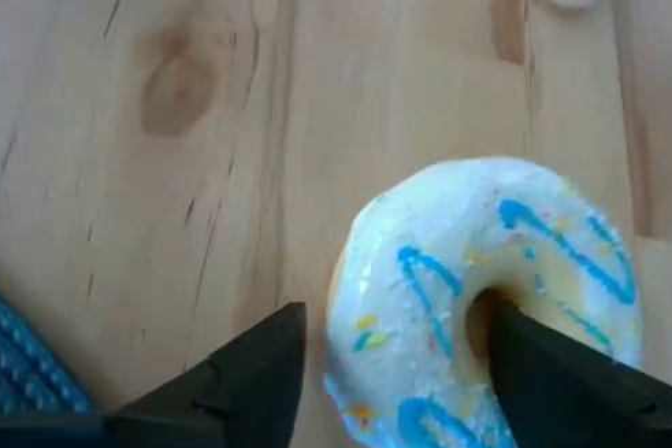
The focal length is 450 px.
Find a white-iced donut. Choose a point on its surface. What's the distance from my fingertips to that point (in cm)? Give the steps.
Where the fingertips would meet: pixel (404, 328), depth ≈ 11.0 cm
White-iced donut: pixel (486, 225), depth ≈ 10.0 cm
Forward = object depth - fingertip depth = 10.0 - 11.0 = -1.0 cm
Right of the fingertips ≈ 1.8 cm
Down from the fingertips ≈ -2.5 cm
Straight-line distance = sqrt(forward^2 + right^2 + down^2) = sqrt((-1.0)^2 + 1.8^2 + (-2.5)^2) = 3.2 cm
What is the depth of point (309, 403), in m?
0.11
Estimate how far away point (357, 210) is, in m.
0.13
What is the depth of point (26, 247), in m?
0.10
